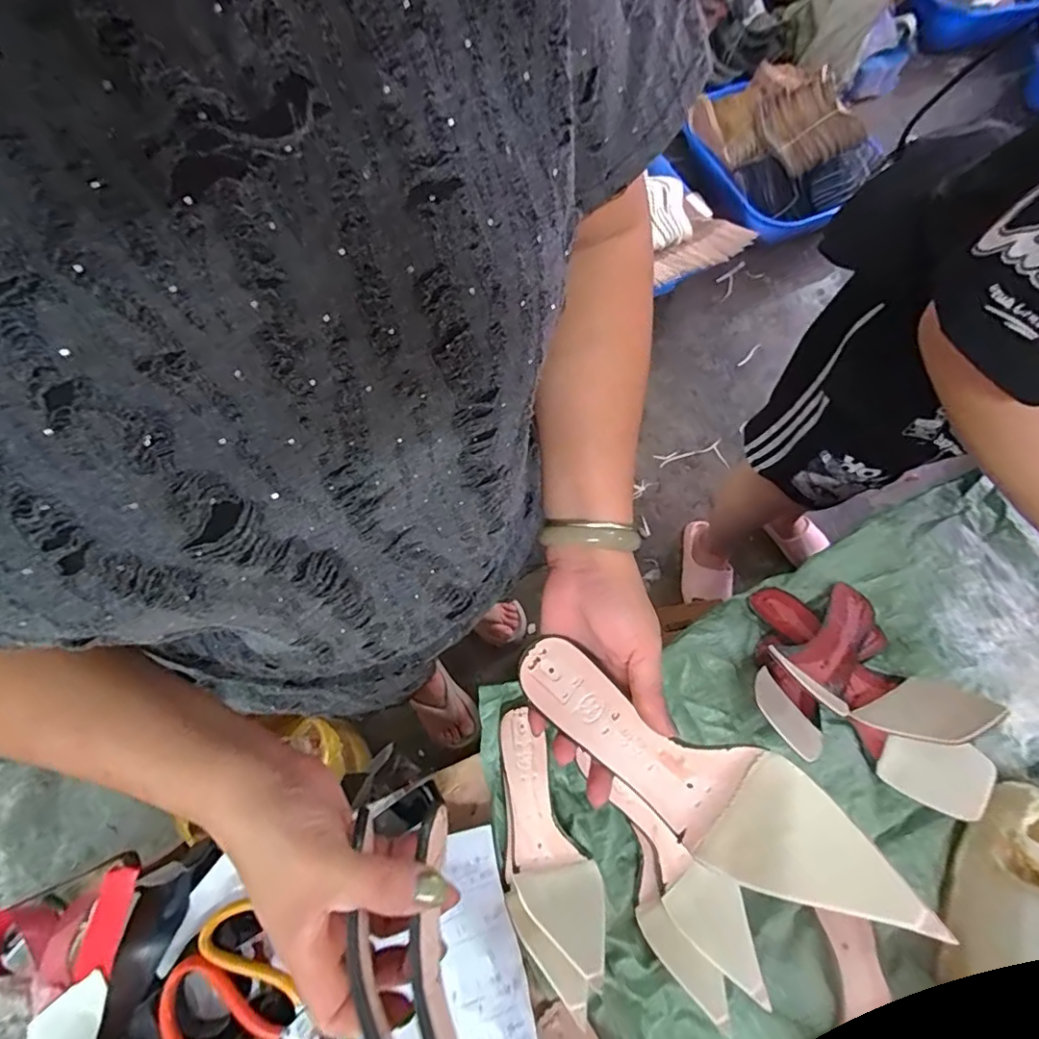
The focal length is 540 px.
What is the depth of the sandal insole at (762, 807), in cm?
33.0
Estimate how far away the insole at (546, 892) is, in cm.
49.9
